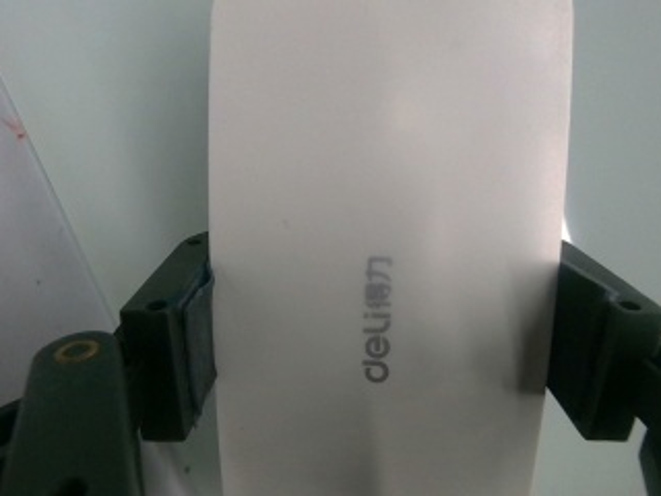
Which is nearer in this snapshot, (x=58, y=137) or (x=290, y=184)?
(x=290, y=184)

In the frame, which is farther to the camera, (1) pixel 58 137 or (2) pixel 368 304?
(1) pixel 58 137

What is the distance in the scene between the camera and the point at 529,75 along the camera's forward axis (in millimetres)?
79

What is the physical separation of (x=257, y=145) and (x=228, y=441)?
5.9 cm

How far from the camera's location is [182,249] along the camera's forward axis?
0.098m

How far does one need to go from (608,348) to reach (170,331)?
7.1cm

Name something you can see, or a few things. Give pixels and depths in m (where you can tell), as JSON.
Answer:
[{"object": "eraser", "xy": [383, 207], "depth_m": 0.082}, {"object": "board", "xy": [659, 156]}]

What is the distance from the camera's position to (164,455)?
11.8 cm

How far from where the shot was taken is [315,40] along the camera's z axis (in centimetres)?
8.1

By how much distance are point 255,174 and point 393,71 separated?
0.031 m

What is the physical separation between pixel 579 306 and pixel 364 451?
1.93 inches

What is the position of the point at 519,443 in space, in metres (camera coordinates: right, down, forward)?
(0.037, 0.038, 0.087)

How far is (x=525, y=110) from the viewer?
3.14 inches

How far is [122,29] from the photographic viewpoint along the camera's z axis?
0.343 feet

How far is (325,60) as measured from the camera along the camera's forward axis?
0.081 meters

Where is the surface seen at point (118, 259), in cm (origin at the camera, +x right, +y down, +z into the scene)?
(-5.5, 0.3, 11.5)

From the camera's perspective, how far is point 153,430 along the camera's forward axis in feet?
0.246

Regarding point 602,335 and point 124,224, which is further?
point 124,224
